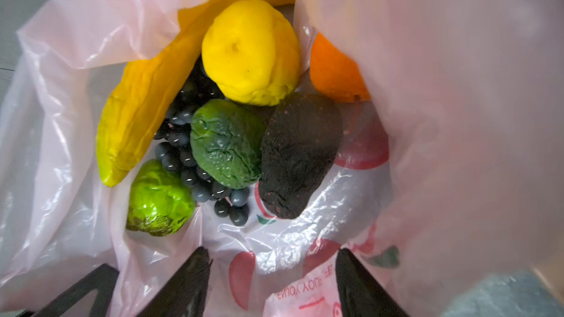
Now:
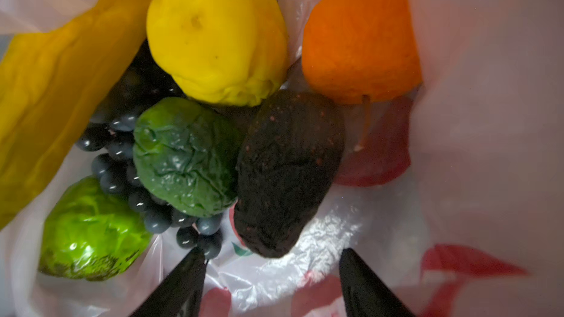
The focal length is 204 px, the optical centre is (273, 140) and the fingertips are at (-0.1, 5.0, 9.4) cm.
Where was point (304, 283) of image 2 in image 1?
[313, 250]
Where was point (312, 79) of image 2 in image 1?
[317, 84]
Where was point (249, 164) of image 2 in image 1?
[269, 144]
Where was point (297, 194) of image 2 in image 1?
[303, 166]
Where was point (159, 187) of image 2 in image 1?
[208, 161]
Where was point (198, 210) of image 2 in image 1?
[232, 180]
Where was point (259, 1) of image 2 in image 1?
[277, 30]
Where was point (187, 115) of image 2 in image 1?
[227, 111]
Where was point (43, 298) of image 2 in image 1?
[128, 239]
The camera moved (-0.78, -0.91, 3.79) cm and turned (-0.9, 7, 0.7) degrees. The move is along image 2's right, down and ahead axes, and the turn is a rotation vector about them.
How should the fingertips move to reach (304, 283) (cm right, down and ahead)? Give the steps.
Same point in image 1: (313, 250)
Lens distortion: small
Corrected for the turn = (313, 250) rotated by (0.9, -7, -0.7) degrees = (289, 244)
Disparity in y = 244 - 283 = -39 px
Pixels from centre = 244 - 140 = 104 px
Depth = (focal length * move down - pixels from centre * move ahead) / disparity = (204 * (-0.91) - 104 * 3.79) / (-39) = (-185.64 - 394.16) / (-39) = -579.8 / (-39) = 14.9 cm
Right of the camera ~ 2.3 cm
Down from the camera ~ 9.9 cm
Offset = (right, down, depth) - fingertips = (2.3, 9.9, 14.9) - (-0.1, 5.0, 9.4) = (2.4, 4.9, 5.5) cm
Between the fingers? no
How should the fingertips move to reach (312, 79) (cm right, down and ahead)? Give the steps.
Same point in image 1: (317, 84)
Lens distortion: small
Corrected for the turn = (317, 84) rotated by (0.9, -7, -0.7) degrees = (291, 81)
Disparity in x = 291 - 312 = -21 px
Pixels from centre = 291 - 273 = 18 px
Depth = (focal length * move right - pixels from centre * move ahead) / disparity = (204 * (-0.78) - 18 * 3.79) / (-21) = (-159.12 - 68.22) / (-21) = -227.34 / (-21) = 10.8 cm
Right of the camera ~ 2.1 cm
Down from the camera ~ -3.0 cm
Offset = (right, down, depth) - fingertips = (2.1, -3.0, 10.8) - (-0.1, 5.0, 9.4) = (2.2, -8.0, 1.4) cm
Between the fingers? no
